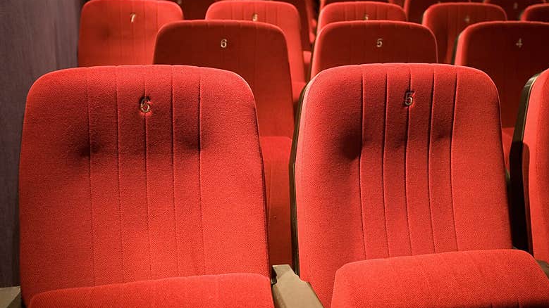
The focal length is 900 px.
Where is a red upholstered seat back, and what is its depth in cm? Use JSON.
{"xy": [139, 177], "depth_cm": 189.7}
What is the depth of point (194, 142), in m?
1.925
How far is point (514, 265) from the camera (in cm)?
178.5
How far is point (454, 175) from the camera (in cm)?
202.1
